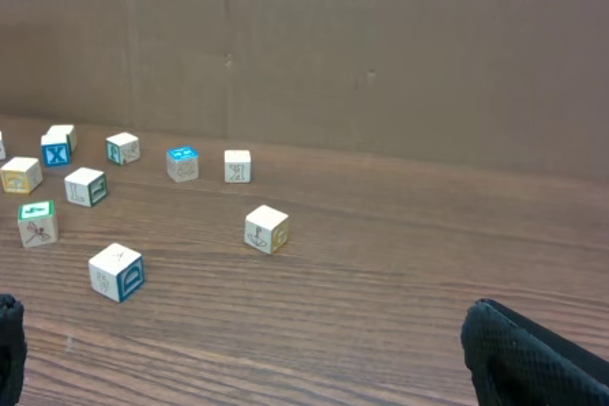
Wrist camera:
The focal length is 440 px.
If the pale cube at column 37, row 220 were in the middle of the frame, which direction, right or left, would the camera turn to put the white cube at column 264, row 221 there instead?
right
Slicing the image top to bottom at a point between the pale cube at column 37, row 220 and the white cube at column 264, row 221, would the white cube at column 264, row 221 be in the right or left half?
right
